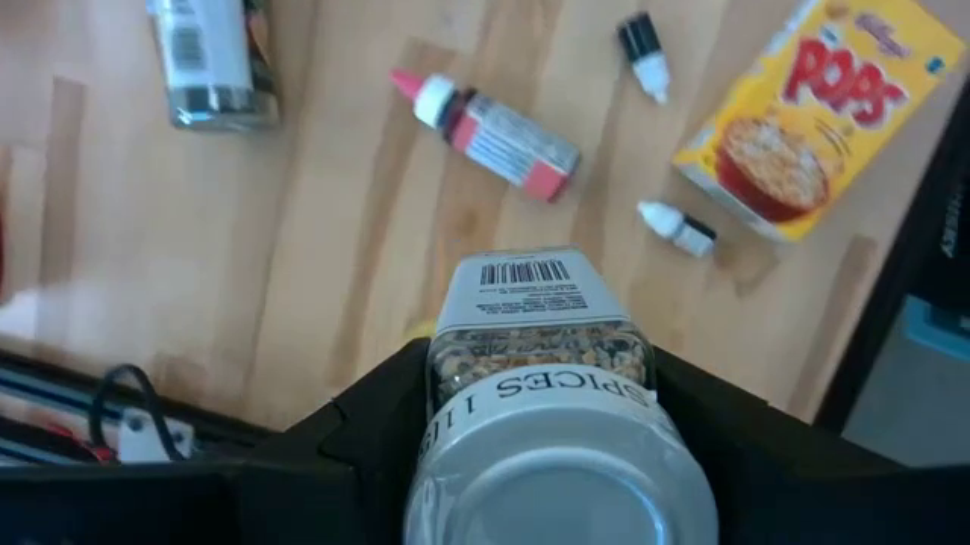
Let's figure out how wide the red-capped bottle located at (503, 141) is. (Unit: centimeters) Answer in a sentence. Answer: Side to side, the width of the red-capped bottle located at (503, 141) is about 3.3 centimeters.
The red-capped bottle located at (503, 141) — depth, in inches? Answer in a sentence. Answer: The distance between the lens and the red-capped bottle located at (503, 141) is 10.6 inches.
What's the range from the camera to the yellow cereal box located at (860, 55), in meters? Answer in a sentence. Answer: The camera is separated from the yellow cereal box located at (860, 55) by 0.247 meters.
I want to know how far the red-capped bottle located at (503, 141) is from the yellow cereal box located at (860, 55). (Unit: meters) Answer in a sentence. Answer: The yellow cereal box located at (860, 55) lies at a distance from the red-capped bottle located at (503, 141) of about 0.187 meters.
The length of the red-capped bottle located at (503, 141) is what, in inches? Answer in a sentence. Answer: The length of the red-capped bottle located at (503, 141) is about 4.6 inches.
